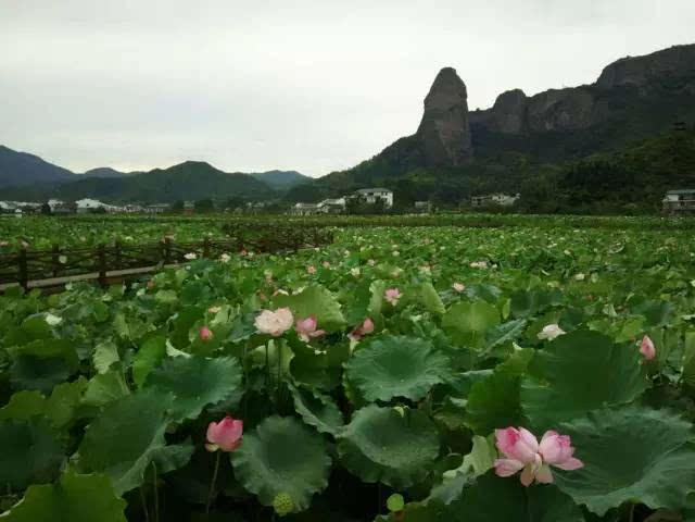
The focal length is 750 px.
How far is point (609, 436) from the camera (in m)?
2.837
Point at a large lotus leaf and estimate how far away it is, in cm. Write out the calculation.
Pixel: (579, 377)
Edge pixels: (521, 398), (641, 356)
Size in the image = √((641 - 521)² + (398 - 356)²) = 127 px
Physical size ≈ 48.0 cm
Distance from the camera = focal length × physical size / size in the image = 750 × 48.0 / 127 = 283.5 cm
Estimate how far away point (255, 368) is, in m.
2.870
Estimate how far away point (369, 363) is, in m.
2.869
